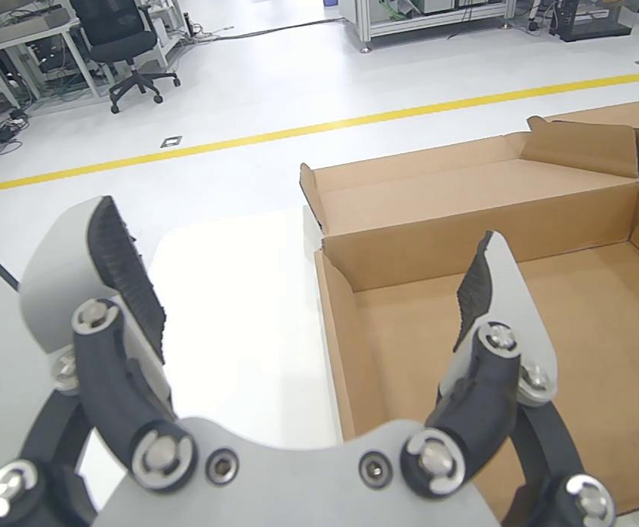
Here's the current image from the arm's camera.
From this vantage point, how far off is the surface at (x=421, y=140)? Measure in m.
1.80 meters

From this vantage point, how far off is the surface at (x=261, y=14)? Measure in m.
3.84 meters

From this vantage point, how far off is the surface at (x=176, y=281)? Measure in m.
0.43 meters

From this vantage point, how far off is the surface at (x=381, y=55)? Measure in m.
2.62 meters

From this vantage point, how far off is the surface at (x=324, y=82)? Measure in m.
2.44 meters

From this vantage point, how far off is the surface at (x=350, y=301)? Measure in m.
0.34 meters

